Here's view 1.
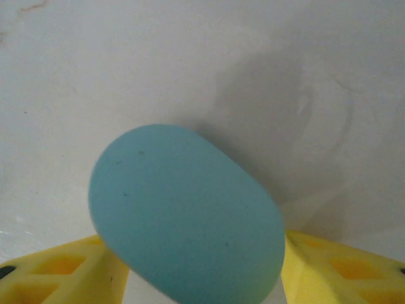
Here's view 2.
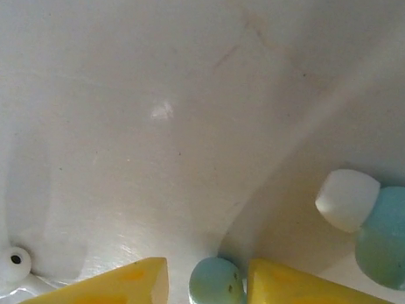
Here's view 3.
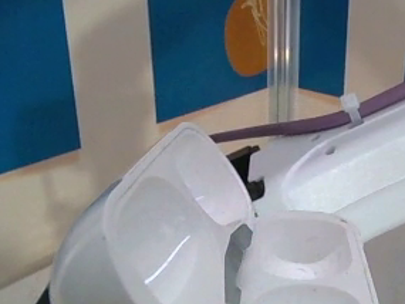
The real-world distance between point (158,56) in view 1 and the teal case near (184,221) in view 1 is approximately 0.057 meters.
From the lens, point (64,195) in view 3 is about 0.763 meters away.
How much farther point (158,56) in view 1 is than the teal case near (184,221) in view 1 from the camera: 0.023 meters.
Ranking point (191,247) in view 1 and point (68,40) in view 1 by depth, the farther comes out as point (68,40) in view 1.
